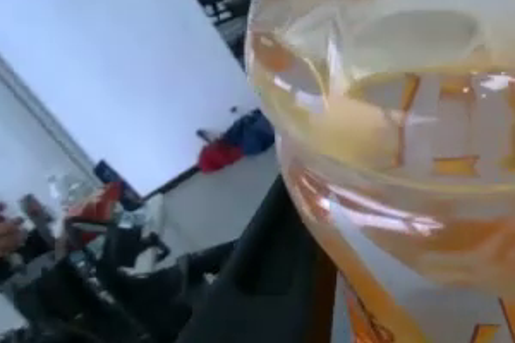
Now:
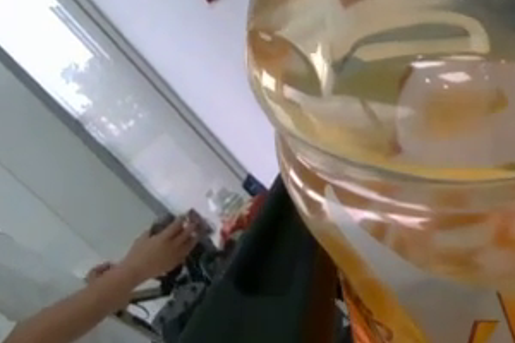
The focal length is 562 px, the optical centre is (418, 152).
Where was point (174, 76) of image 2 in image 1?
[10, 51]
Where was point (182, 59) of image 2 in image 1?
[23, 33]
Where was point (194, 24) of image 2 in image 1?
out of view
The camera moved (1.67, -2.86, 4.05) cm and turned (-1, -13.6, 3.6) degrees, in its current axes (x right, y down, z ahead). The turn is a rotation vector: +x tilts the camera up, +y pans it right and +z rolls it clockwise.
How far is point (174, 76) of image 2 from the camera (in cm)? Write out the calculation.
Match in image 1: (10, 51)
Lens distortion: small
Without the rotation = (10, 51) rotated by (1, 13.6, -3.6) degrees = (181, 73)
Parallax in x = 181 − 174 = 7 px, too small to triangulate
Depth by eye ≈ 382.0 cm
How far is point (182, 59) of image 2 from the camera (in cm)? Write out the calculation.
Match in image 1: (23, 33)
Lens distortion: small
Without the rotation = (23, 33) rotated by (1, 13.6, -3.6) degrees = (190, 56)
Parallax in x = 190 − 182 = 8 px, too small to triangulate
Depth by eye ≈ 381.0 cm
